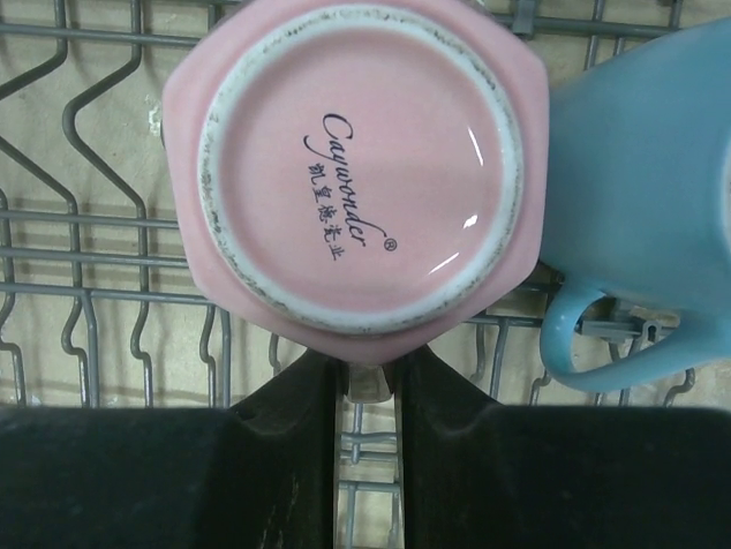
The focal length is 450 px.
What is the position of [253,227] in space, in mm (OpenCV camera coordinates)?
(-19, -8, 75)

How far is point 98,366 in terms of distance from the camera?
20.6 centimetres

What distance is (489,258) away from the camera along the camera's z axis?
76mm

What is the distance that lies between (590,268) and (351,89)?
9.2cm

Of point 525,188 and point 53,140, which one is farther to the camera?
point 53,140

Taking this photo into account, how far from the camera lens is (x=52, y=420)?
0.04 m

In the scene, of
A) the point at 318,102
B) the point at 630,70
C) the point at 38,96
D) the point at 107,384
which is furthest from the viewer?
the point at 107,384

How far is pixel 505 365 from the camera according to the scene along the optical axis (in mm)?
203

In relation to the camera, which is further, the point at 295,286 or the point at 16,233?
the point at 16,233

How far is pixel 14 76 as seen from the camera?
0.594 feet

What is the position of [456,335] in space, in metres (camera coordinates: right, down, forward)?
(0.040, 0.027, 0.200)

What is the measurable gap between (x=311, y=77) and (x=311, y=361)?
0.199ft

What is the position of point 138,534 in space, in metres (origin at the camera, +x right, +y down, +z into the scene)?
(-0.015, 0.017, 0.030)

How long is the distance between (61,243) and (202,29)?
0.353ft

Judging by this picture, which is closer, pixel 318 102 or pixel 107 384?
pixel 318 102

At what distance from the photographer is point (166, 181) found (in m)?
0.19

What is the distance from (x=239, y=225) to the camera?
0.07 m

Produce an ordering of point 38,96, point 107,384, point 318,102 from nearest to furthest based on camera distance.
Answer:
1. point 318,102
2. point 38,96
3. point 107,384

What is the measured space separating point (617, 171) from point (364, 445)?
161 mm

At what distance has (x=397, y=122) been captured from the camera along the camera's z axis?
7.3 cm

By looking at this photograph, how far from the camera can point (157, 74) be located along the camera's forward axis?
179 millimetres

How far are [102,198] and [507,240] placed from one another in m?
0.18

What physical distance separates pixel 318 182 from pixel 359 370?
58mm
